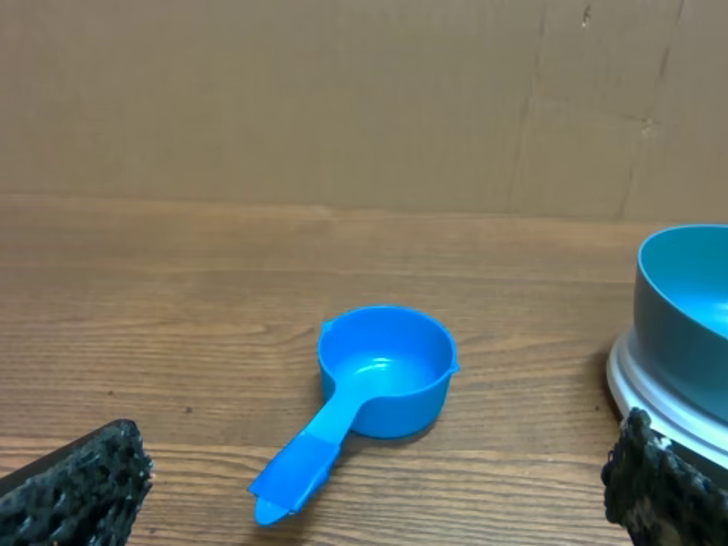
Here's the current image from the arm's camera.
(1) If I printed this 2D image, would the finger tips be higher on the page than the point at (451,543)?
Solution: yes
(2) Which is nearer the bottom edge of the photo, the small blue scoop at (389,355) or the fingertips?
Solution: the fingertips
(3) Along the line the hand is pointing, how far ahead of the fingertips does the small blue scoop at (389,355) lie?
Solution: 22.0 centimetres
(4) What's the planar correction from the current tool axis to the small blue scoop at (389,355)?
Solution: right 0.1 centimetres and down 13.5 centimetres
